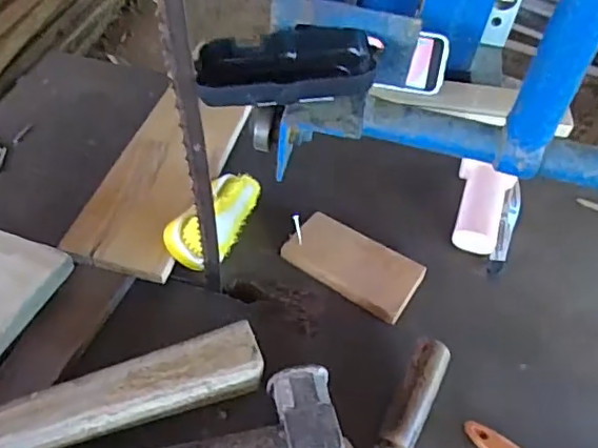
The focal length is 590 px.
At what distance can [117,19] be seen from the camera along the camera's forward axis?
219.9 centimetres

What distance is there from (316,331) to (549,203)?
33.7 cm

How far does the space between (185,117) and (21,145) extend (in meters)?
0.382

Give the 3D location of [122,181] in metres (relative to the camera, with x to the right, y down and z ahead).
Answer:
(-0.184, -0.045, 0.611)

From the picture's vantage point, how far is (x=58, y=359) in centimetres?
49.9

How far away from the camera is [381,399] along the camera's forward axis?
1.653 feet

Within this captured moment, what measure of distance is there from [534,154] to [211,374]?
11.32 inches

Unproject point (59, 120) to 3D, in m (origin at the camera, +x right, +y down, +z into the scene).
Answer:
(-0.293, -0.127, 0.717)

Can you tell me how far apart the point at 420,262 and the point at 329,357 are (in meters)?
0.149

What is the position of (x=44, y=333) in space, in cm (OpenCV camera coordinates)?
(-22.0, 9.5, 50.7)

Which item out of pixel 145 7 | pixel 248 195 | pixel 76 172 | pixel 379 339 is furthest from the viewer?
pixel 145 7

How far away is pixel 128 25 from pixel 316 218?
1.913 m

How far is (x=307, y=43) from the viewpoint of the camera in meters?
0.389

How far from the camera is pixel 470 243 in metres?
0.626

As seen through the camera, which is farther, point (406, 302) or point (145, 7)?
point (145, 7)

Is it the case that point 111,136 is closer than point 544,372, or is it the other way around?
point 544,372

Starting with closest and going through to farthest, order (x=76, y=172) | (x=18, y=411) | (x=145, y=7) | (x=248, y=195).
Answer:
(x=18, y=411)
(x=248, y=195)
(x=76, y=172)
(x=145, y=7)

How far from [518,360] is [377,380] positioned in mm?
147

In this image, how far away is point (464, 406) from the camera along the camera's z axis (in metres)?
0.530

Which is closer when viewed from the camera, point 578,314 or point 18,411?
point 18,411

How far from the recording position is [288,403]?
0.454m

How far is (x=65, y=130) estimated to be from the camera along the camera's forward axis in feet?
2.338

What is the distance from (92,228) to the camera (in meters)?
0.567
